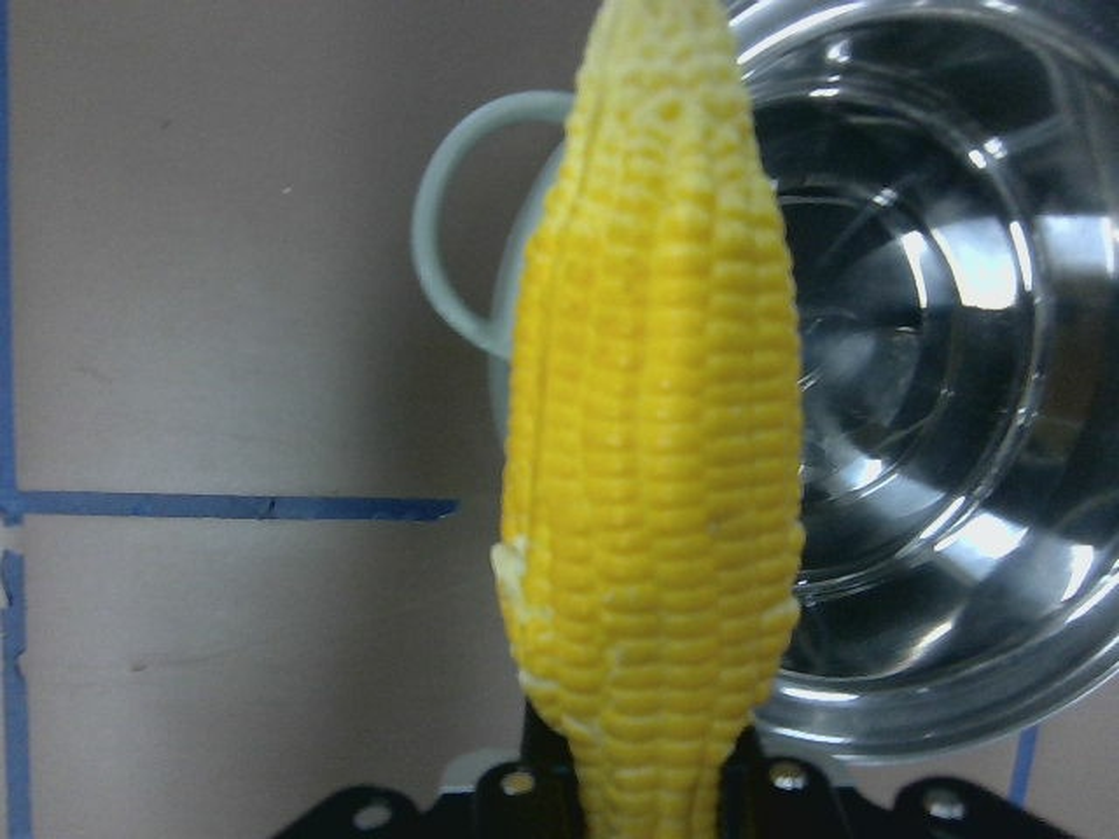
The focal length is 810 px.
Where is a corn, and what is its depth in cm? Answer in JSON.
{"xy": [647, 554], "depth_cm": 11.5}
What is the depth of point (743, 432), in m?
0.116
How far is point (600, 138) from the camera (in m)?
0.116
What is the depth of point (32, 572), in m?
0.339
